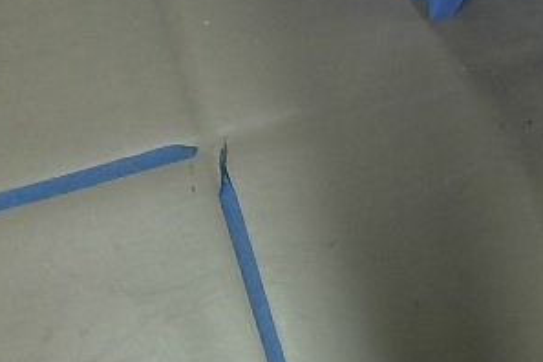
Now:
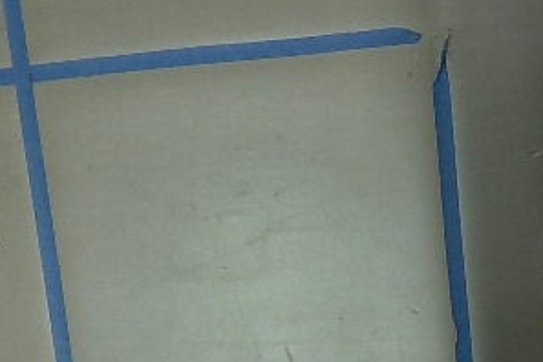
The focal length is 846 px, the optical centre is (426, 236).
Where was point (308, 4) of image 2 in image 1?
[76, 139]
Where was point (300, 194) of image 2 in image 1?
[108, 329]
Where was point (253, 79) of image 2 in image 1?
[35, 224]
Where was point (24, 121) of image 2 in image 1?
out of view
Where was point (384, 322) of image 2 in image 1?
out of view
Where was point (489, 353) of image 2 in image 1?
out of view
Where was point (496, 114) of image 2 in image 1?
[289, 213]
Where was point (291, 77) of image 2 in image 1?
[74, 215]
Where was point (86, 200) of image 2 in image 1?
out of view
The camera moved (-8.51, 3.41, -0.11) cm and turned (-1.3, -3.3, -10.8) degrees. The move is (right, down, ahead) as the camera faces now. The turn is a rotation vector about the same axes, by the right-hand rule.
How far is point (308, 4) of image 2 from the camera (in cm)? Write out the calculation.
In image 1: (76, 139)
Lens distortion: small
With the camera's turn undone = (76, 139) rotated by (1.3, 3.3, 10.8) degrees = (156, 64)
Parallax in x = 156 - 308 = -152 px
Pixels from centre = 156 - 426 = -270 px
Depth = (focal length * move right - pixels from centre * move ahead) / parallax = (846 * (-8.51) - (-270) * (-0.11)) / (-152) = (-7199.46 - 29.7) / (-152) = -7229.16 / (-152) = 47.6 cm
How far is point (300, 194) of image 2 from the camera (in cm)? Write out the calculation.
In image 1: (108, 329)
Lens distortion: small
With the camera's turn undone = (108, 329) rotated by (1.3, 3.3, 10.8) degrees = (153, 253)
Parallax in x = 153 - 300 = -147 px
Pixels from centre = 153 - 426 = -273 px
Depth = (focal length * move right - pixels from centre * move ahead) / parallax = (846 * (-8.51) - (-273) * (-0.11)) / (-147) = (-7199.46 - 30.03) / (-147) = -7229.49 / (-147) = 49.2 cm
